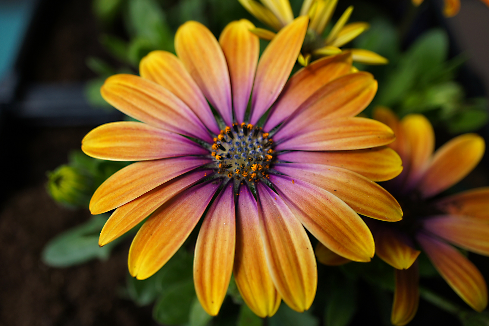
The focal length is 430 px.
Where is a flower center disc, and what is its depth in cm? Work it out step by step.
Position in the image: (243, 152)
Edge pixels: (214, 143), (271, 161)
Size in pixels = √((271 − 214)² + (161 − 143)²) = 60 px
Real size ≈ 1.4 cm
Distance = focal length × real size ÷ size in pixels = 430 × 1.4 ÷ 60 = 10.0 cm
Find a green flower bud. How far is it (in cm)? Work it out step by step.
Position in the image: (70, 186)
Edge pixels: (47, 175), (91, 195)
Size in pixels = √((91 − 47)² + (195 − 175)²) = 48 px
Real size ≈ 1.2 cm
Distance = focal length × real size ÷ size in pixels = 430 × 1.2 ÷ 48 = 10.8 cm
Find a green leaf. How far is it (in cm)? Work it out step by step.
Position in the image: (77, 244)
Edge pixels: (42, 260), (108, 217)
Size in pixels = √((108 − 42)² + (260 − 217)²) = 79 px
Real size ≈ 2.3 cm
Distance = focal length × real size ÷ size in pixels = 430 × 2.3 ÷ 79 = 12.5 cm
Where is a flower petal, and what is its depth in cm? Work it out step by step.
Position in the image: (215, 252)
Edge pixels: (207, 312), (228, 183)
Size in pixels = √((228 − 207)² + (312 − 183)²) = 131 px
Real size ≈ 2.4 cm
Distance = focal length × real size ÷ size in pixels = 430 × 2.4 ÷ 131 = 7.9 cm
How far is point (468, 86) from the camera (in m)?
0.169
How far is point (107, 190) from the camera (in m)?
0.081
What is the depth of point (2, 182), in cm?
17.1
